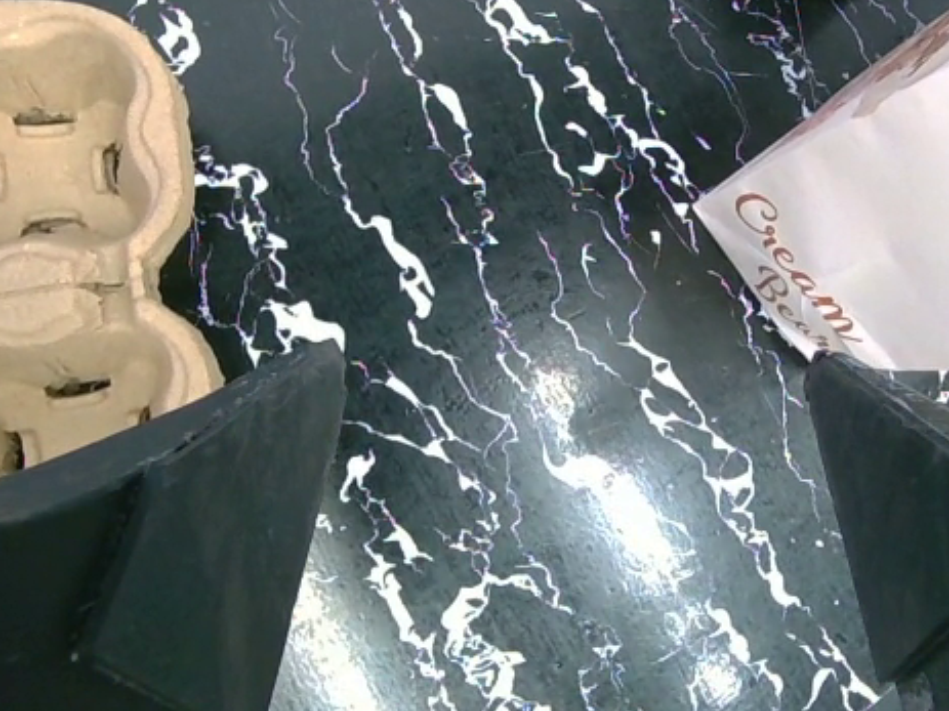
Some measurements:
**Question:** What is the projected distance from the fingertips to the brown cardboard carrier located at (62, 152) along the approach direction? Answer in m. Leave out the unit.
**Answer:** 0.157

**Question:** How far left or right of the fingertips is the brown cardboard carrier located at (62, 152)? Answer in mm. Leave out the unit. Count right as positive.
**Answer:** -211

